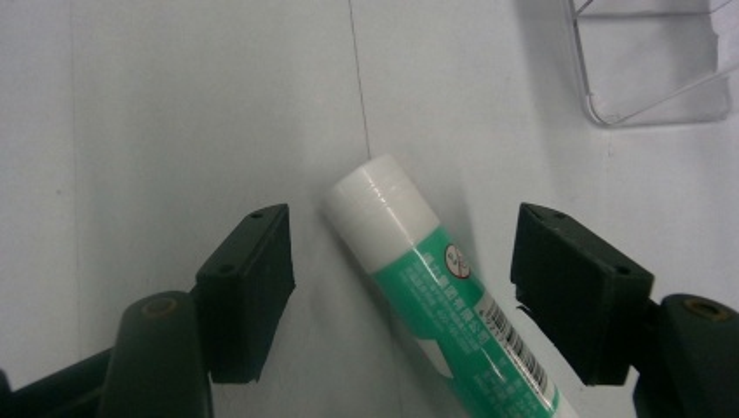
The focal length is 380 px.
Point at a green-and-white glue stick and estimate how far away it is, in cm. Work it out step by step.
Pixel: (380, 215)
Edge pixels: (412, 330), (480, 282)
Apparent span = √((480 − 412)² + (330 − 282)²) = 83 px
Physical span ≈ 2.3 cm
Depth = focal length × physical span ÷ apparent span = 380 × 2.3 ÷ 83 = 10.5 cm
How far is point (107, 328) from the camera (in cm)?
11.3
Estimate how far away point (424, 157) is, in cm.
12.8
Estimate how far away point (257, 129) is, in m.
0.123
